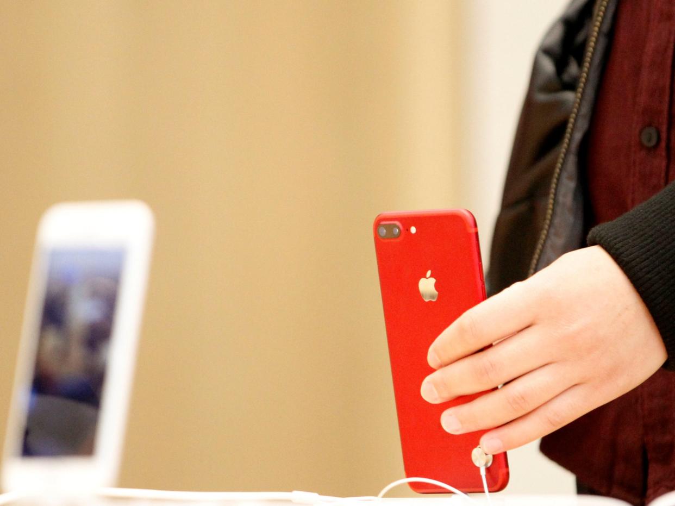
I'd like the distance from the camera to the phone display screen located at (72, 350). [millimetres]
543 millimetres
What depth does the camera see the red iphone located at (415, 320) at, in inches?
22.5 inches
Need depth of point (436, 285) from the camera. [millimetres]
565 millimetres
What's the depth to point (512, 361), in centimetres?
50.2 centimetres
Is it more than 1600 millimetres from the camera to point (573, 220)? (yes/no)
no
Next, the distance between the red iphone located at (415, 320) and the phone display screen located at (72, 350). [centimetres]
18.1 centimetres
